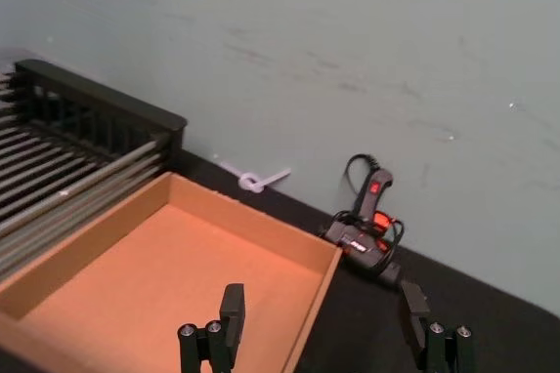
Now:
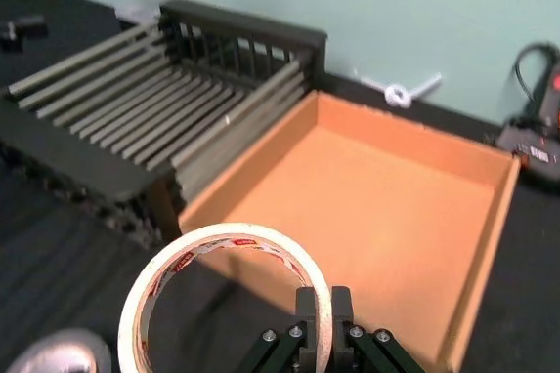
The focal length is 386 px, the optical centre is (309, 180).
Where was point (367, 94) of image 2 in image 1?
[224, 177]
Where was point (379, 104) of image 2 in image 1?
[230, 191]
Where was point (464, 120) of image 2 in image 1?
[306, 210]
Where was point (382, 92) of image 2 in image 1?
[237, 177]
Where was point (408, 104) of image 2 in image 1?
[259, 190]
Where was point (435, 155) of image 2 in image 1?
[274, 241]
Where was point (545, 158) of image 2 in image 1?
[362, 249]
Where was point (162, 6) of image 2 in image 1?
[18, 64]
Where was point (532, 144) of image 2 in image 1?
[352, 236]
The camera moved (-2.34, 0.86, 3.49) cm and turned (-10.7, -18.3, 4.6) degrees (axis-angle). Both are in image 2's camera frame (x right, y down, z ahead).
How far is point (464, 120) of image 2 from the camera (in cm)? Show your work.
Same point in image 1: (306, 210)
Lens distortion: small
With the camera's turn undone = (306, 210) rotated by (10.7, 18.3, -4.6) degrees = (433, 132)
Shift in x = 433 - 464 = -31 px
Pixels from centre = 433 - 309 = 124 px
Depth = (focal length * move right - pixels from centre * move ahead) / shift = (386 * (-2.34) - 124 * 3.49) / (-31) = (-903.24 - 432.76) / (-31) = -1336 / (-31) = 43.1 cm
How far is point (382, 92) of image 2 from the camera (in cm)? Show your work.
Same point in image 1: (237, 177)
Lens distortion: small
With the camera's turn undone = (237, 177) rotated by (10.7, 18.3, -4.6) degrees = (359, 105)
Shift in x = 359 - 382 = -23 px
Pixels from centre = 359 - 309 = 50 px
Depth = (focal length * move right - pixels from centre * move ahead) / shift = (386 * (-2.34) - 50 * 3.49) / (-23) = (-903.24 - 174.5) / (-23) = -1077.74 / (-23) = 46.9 cm
